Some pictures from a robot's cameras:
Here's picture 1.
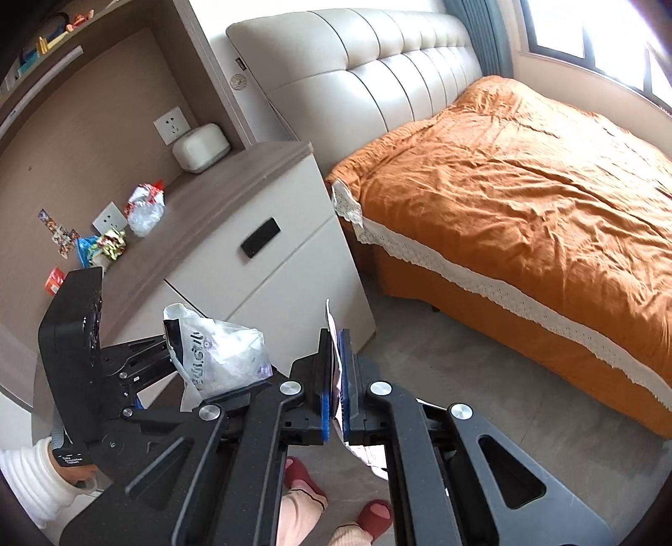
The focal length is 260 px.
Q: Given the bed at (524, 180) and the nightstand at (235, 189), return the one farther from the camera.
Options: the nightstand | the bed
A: the bed
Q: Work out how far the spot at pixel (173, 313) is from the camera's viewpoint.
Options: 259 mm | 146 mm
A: 146 mm
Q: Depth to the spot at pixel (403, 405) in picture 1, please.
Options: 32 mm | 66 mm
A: 66 mm
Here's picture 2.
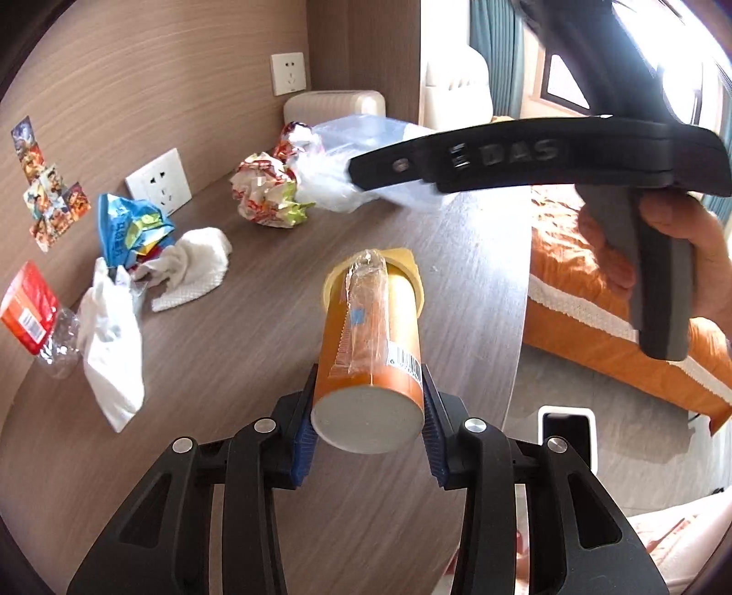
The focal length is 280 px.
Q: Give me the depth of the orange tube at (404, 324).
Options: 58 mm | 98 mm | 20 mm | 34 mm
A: 98 mm
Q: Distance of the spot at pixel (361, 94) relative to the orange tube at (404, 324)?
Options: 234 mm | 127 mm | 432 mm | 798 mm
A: 432 mm
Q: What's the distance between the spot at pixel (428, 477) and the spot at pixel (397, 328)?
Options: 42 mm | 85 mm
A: 85 mm
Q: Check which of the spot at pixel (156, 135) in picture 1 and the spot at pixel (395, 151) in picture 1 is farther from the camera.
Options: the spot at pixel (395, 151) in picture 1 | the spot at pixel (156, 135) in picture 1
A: the spot at pixel (395, 151) in picture 1
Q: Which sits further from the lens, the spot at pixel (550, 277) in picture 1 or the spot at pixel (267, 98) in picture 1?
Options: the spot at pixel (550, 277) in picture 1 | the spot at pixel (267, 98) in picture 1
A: the spot at pixel (267, 98) in picture 1
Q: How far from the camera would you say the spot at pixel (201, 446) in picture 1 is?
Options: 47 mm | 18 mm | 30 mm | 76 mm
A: 47 mm
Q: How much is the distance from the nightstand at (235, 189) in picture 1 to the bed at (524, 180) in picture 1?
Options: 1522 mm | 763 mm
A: 763 mm
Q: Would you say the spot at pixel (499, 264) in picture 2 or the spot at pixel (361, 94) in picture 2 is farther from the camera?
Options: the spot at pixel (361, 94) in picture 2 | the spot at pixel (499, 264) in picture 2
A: the spot at pixel (361, 94) in picture 2
